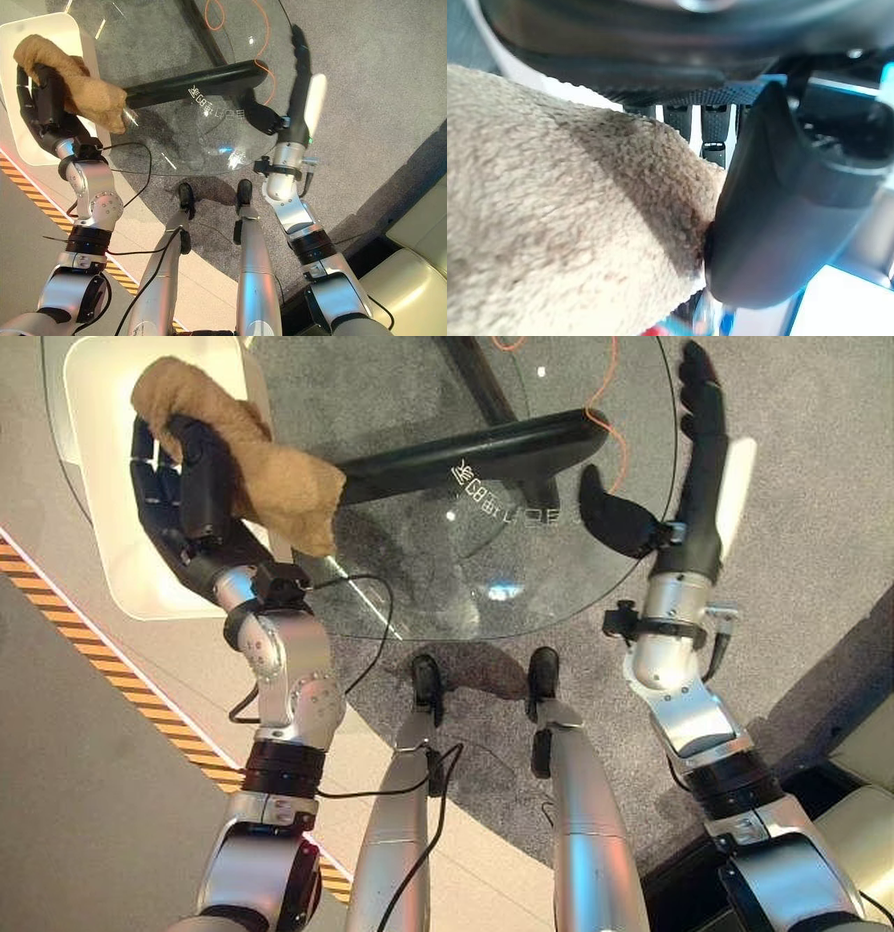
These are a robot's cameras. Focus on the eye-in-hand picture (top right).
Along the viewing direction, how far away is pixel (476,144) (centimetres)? 6.8 cm
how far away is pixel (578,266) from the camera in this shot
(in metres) 0.066 m
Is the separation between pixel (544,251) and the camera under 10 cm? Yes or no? yes
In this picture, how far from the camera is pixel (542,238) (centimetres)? 6.6 cm
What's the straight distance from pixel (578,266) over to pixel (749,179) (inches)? 2.0 in
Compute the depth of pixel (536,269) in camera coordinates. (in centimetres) 6.4 cm
